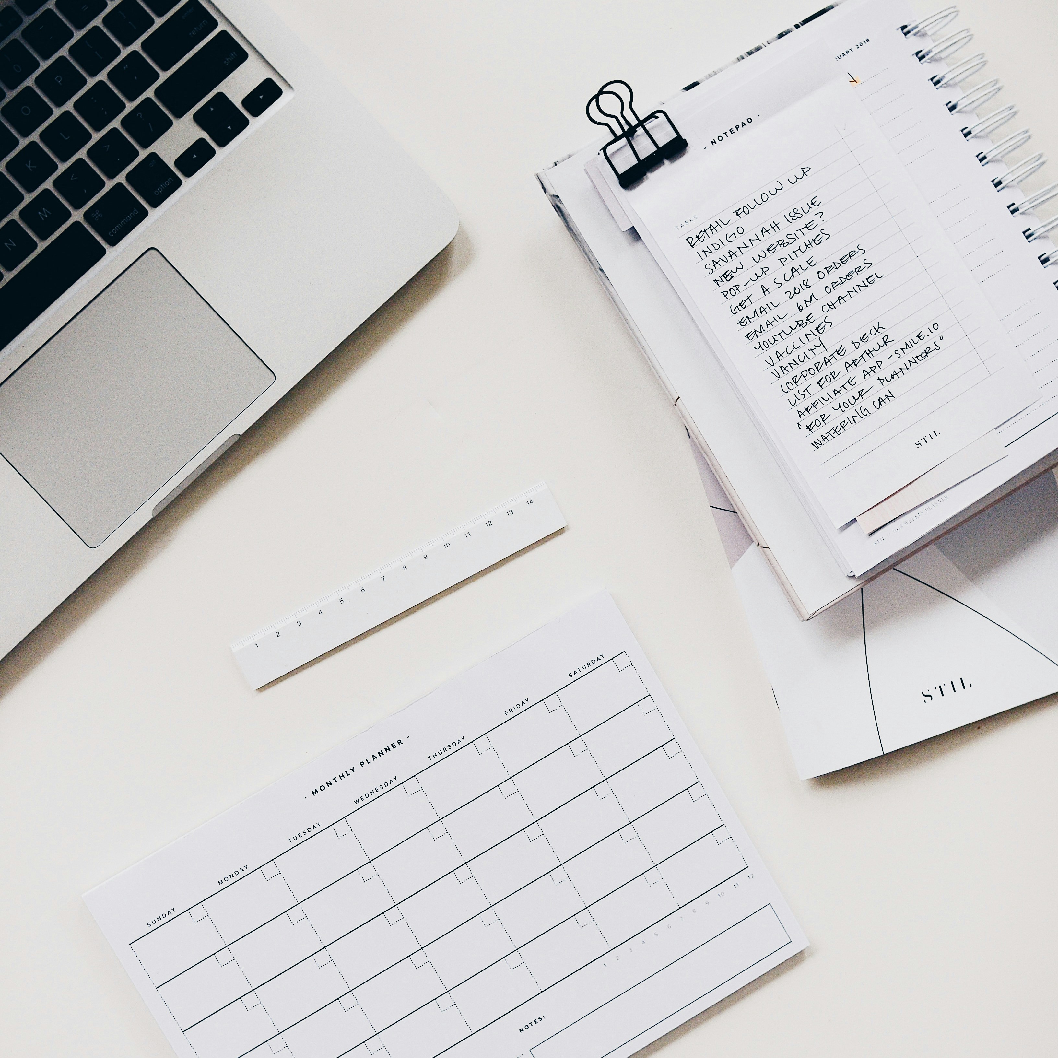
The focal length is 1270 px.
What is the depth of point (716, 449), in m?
0.544
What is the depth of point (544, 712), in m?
0.567
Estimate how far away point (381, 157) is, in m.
0.529
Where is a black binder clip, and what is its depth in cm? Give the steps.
Location: (634, 131)
Opposite edges: (598, 91), (660, 163)
Size in pixels = √((660 − 598)² + (163 − 91)²) = 95 px
Physical size ≈ 4.0 cm
Distance = focal length × physical size / size in pixels = 1270 × 4.0 / 95 = 53.5 cm
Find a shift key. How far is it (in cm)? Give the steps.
Location: (201, 74)
Opposite edges: (164, 106), (237, 41)
Size in pixels = √((237 − 164)² + (106 − 41)²) = 98 px
Physical size ≈ 3.9 cm
Distance = focal length × physical size / size in pixels = 1270 × 3.9 / 98 = 50.5 cm
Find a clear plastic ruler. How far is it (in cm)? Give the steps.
Location: (397, 586)
Opposite edges: (241, 669), (556, 504)
Size in pixels = √((556 − 241)² + (669 − 504)²) = 356 px
Physical size ≈ 15.7 cm
Distance = focal length × physical size / size in pixels = 1270 × 15.7 / 356 = 56.0 cm
